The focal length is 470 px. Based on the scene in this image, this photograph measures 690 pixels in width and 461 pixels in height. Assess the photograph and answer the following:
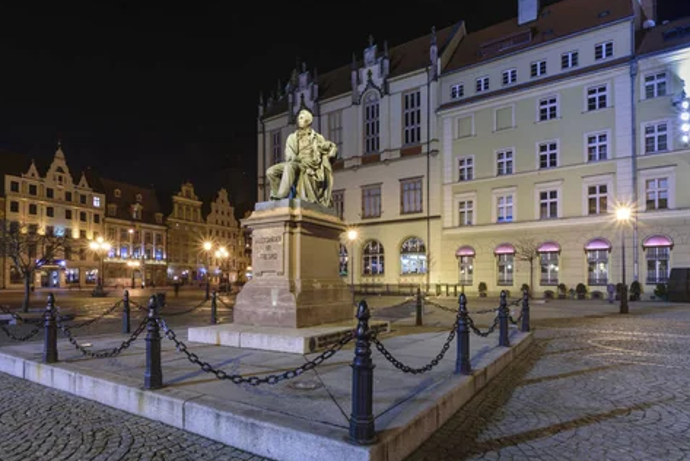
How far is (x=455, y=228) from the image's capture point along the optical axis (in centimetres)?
3685

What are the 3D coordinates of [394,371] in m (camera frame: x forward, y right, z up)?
(6.74, 0.70, -2.00)

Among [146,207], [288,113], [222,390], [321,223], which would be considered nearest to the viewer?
[222,390]

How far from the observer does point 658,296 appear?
2805cm

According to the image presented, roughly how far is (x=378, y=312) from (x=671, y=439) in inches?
590

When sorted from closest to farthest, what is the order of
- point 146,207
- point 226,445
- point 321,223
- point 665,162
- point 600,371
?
point 226,445, point 600,371, point 321,223, point 665,162, point 146,207

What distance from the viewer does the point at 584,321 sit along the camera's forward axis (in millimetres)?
16810

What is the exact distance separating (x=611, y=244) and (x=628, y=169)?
4.76 metres

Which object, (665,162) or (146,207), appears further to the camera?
(146,207)

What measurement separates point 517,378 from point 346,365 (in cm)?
279

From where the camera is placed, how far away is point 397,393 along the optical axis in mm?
5520

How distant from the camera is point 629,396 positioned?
21.6 feet

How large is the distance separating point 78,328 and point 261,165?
1377 inches

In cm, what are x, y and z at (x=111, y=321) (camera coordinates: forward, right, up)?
(1666, -851, -332)

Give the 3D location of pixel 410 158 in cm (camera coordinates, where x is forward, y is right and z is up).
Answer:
(3929, 541, 602)

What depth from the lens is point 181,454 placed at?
14.3 ft

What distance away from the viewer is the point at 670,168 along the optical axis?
2901cm

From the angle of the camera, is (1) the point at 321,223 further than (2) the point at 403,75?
No

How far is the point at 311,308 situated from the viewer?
9.15m

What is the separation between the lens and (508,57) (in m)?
35.4

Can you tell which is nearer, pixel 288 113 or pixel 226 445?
pixel 226 445

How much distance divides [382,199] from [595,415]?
3531 cm

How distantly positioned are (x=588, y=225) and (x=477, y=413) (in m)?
29.3
